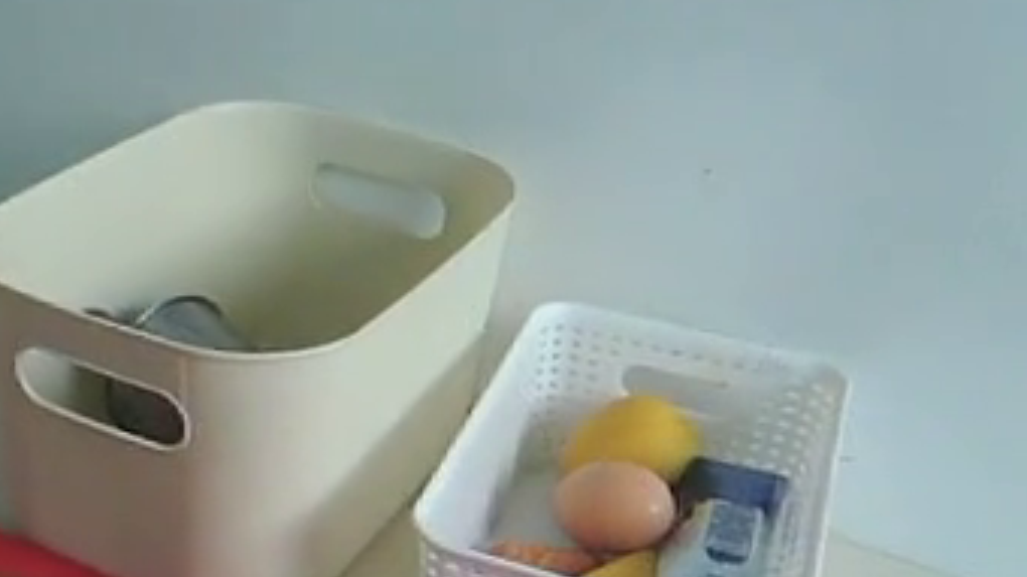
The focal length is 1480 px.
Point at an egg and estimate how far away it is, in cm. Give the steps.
Pixel: (611, 502)
Opposite edges: (554, 509), (675, 509)
Apparent size = 675 - 554 = 121 px
True size: about 5.3 cm
Distance from the camera = focal length * true size / apparent size = 1480 * 5.3 / 121 = 64.8 cm
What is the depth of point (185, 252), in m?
0.764
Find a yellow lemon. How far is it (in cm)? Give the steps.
Pixel: (650, 433)
Opposite edges: (579, 429), (699, 442)
Apparent size = sqrt((699 - 579)^2 + (442 - 429)^2) = 121 px
True size: about 5.5 cm
Distance from the camera = focal length * true size / apparent size = 1480 * 5.5 / 121 = 67.3 cm
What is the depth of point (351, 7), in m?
0.727
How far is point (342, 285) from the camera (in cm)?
79.4
